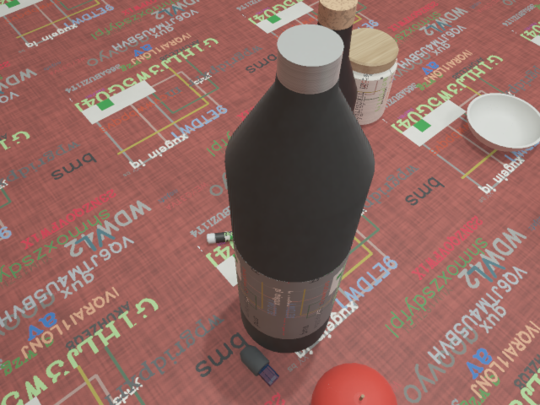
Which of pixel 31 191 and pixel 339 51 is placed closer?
pixel 339 51

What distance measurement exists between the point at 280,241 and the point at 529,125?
47.0 cm

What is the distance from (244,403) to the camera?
0.420 m

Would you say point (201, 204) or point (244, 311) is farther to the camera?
point (201, 204)

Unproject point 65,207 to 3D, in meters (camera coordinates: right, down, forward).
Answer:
(-0.231, 0.005, 0.536)

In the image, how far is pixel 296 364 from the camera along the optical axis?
0.440 meters

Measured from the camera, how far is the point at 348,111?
24.5 centimetres

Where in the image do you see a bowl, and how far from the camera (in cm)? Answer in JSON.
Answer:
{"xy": [504, 121], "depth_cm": 61.4}

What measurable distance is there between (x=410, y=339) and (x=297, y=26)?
33.8 cm

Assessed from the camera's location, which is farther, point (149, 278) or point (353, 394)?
point (149, 278)

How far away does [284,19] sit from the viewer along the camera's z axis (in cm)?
73.9

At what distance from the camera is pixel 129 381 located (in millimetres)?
430

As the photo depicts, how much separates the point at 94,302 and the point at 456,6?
0.693 m

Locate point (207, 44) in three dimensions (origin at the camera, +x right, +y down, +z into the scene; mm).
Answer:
(-93, -234, 703)

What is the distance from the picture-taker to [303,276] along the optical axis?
31.1 cm

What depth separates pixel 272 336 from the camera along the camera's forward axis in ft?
1.354

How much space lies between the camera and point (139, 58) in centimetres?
68.3

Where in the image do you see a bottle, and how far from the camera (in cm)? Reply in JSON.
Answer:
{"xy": [296, 193], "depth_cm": 24.7}

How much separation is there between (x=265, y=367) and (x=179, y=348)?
84 mm
